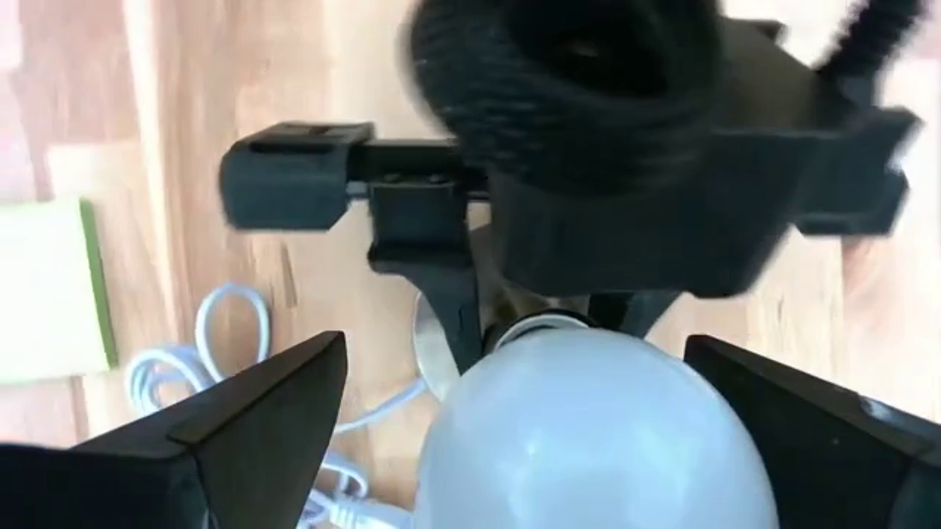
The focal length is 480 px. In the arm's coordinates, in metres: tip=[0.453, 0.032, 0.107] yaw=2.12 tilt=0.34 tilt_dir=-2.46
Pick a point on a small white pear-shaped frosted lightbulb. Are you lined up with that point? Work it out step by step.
Small white pear-shaped frosted lightbulb: at (585, 438)
Spot straight below the gripper: (520, 348)
Offset right in the picture ≈ 0.008 m
Offset up in the picture ≈ -0.005 m
Picture right, in the arm's axes = (cos(yaw), sin(yaw)) = (cos(2.12), sin(2.12)) = (-0.522, 0.853)
Picture up, in the arm's axes = (-sin(yaw), cos(yaw)) = (-0.853, -0.522)
Move = offset right × picture right + offset up × picture up = 0.008 × (-0.522, 0.853) + (-0.005) × (-0.853, -0.522) = (0.000, 0.009) m
New position = tip + move = (0.453, 0.032) + (0.000, 0.009) = (0.453, 0.041) m
Distance to move = √(0.000² + 0.009²) = 0.009 m
Lined up (within 0.02 m)? 0.009 < 0.02, so yes
